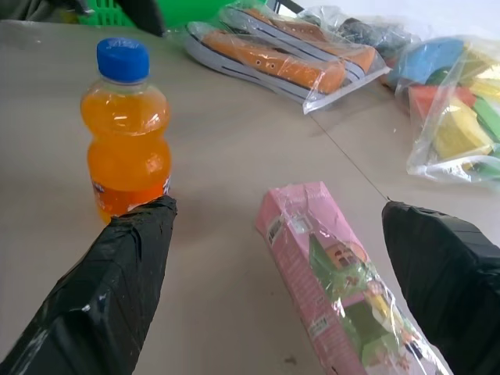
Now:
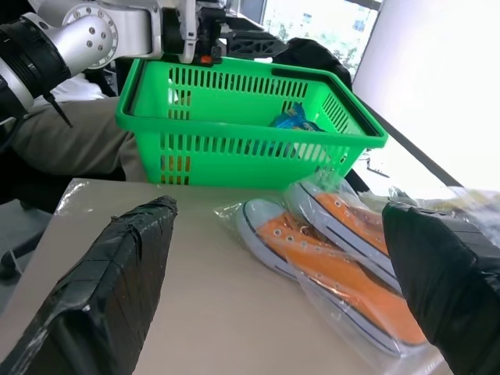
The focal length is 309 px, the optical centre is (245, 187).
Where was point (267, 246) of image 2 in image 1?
[212, 49]
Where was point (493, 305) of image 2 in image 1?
on the gripper
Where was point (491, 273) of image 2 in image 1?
on the gripper
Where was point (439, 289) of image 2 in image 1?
on the gripper
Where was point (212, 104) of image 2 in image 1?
out of view
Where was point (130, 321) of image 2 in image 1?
on the gripper
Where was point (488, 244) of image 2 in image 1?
on the gripper
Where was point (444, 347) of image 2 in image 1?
on the gripper
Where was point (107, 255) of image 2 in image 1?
on the gripper
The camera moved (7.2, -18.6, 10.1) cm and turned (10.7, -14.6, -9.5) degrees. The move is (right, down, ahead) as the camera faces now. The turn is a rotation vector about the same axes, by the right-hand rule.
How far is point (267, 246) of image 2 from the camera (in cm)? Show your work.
In image 1: (212, 49)
Lens distortion: small
Corrected for the turn = (212, 49) rotated by (-10.7, 14.6, 9.5) degrees = (308, 115)
Parallax in y = 115 - 246 = -131 px
Pixels from centre = 115 - 187 = -72 px
Depth = (focal length * move down - pixels from centre * move ahead) / parallax = (309 * (-18.6) - (-72) * 10.1) / (-131) = (-5747.4 - (-727.2)) / (-131) = -5020.2 / (-131) = 38.3 cm
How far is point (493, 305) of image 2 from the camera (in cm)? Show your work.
In image 1: it moves with the camera, so can't triangulate
Depth by eye: about 5.7 cm
